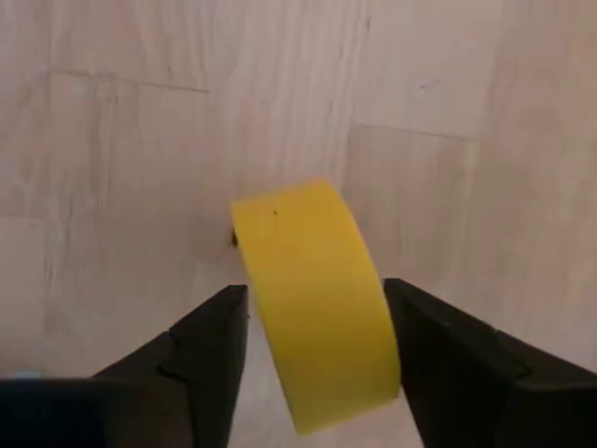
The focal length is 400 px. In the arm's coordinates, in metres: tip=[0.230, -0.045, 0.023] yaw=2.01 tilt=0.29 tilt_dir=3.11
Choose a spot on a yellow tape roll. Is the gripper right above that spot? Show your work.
Yellow tape roll: pixel (317, 300)
Going straight down, the gripper lands at: (314, 295)
Gap right in the picture ~ -0.006 m
Gap up in the picture ~ 0.007 m
Picture right, in the arm's axes = (cos(yaw), sin(yaw)) = (cos(2.01), sin(2.01)) = (-0.425, 0.905)
Picture up, in the arm's axes = (-sin(yaw), cos(yaw)) = (-0.905, -0.425)
Move = gap right * picture right + gap up * picture up = -0.006 * (-0.425, 0.905) + 0.007 * (-0.905, -0.425) = (-0.004, -0.008) m
New position = tip + move = (0.230, -0.045) + (-0.004, -0.008) = (0.226, -0.053) m
Distance to move = sqrt((-0.004)**2 + (-0.008)**2) = 0.009 m
Lined up (within 0.02 m)? 0.009 < 0.02, so yes
